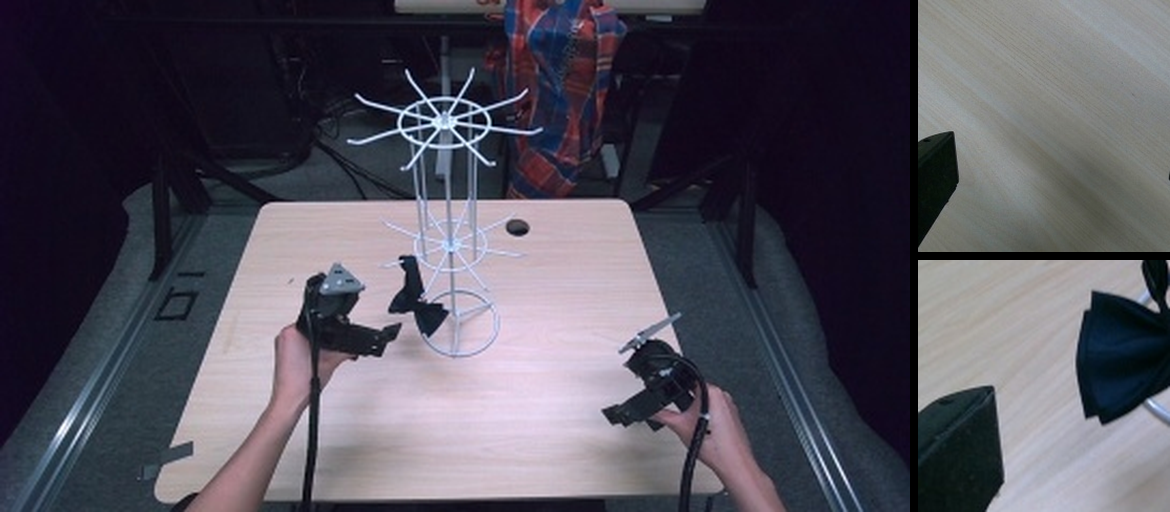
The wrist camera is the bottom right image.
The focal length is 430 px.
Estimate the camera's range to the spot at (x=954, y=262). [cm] Around 35.8 cm.
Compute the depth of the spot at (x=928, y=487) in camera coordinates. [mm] Depth: 77 mm.
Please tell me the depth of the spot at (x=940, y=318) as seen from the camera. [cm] Roughly 32.7 cm.
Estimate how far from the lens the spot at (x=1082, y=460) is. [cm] Estimated at 24.3 cm.
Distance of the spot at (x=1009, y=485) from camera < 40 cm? Yep.
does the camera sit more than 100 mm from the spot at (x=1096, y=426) Yep.
